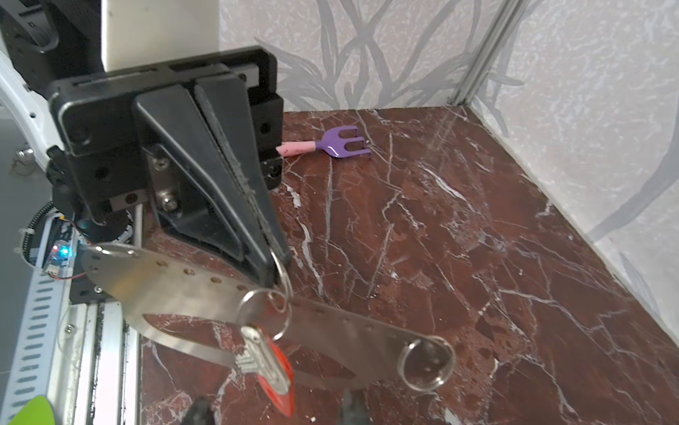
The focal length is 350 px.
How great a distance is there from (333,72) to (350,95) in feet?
0.244

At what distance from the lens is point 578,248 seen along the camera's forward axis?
2.200 feet

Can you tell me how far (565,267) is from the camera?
0.636 meters

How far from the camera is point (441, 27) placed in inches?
30.93

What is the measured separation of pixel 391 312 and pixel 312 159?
0.285m

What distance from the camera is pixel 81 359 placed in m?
0.349

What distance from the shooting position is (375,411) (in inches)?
16.25

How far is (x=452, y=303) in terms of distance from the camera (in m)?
0.533

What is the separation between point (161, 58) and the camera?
0.475 feet

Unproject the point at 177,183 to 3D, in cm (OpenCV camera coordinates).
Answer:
(-7.1, -1.2, 14.5)

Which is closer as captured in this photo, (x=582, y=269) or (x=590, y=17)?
(x=582, y=269)

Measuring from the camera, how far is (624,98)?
66.1cm

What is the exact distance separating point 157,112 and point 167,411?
342 mm

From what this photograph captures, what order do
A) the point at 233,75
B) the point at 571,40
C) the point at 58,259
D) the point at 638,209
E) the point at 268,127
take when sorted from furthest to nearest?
1. the point at 571,40
2. the point at 638,209
3. the point at 58,259
4. the point at 268,127
5. the point at 233,75

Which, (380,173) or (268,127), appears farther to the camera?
(380,173)

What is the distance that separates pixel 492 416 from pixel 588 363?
0.555 feet

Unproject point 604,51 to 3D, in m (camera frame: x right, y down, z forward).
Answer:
(0.421, -0.248, 0.677)
